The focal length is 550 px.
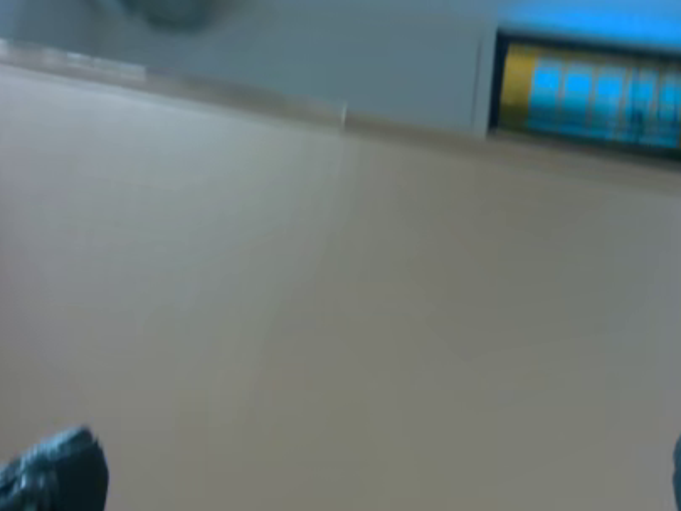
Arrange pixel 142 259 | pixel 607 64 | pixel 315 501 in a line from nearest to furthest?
1. pixel 315 501
2. pixel 142 259
3. pixel 607 64

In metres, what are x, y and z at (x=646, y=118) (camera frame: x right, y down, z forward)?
(1.317, -0.592, 2.233)

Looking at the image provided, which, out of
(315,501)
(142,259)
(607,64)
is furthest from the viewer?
(607,64)

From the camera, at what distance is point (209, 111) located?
74.3cm

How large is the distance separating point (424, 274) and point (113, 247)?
39.7 cm

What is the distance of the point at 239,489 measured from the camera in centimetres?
66.7

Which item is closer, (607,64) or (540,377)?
(540,377)

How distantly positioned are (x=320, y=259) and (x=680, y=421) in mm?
503

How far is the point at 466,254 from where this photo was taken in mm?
696

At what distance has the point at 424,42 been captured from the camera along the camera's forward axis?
243.2 centimetres

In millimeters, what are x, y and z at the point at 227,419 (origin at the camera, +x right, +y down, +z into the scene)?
(-136, 201, 680)

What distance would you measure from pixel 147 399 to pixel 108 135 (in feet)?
1.13

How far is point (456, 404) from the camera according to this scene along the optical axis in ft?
2.19

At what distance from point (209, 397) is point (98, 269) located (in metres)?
0.21

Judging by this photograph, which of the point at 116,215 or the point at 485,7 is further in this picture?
the point at 485,7

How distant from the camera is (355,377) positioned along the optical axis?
68.0cm

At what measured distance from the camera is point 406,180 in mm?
716

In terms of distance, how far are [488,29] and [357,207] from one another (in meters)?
2.08

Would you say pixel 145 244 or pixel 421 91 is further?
pixel 421 91

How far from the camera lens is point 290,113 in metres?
0.74

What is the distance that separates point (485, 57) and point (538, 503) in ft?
7.11

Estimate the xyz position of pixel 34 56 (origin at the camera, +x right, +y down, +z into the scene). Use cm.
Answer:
(-40.5, -26.5, 76.7)

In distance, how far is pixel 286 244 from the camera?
0.71 meters
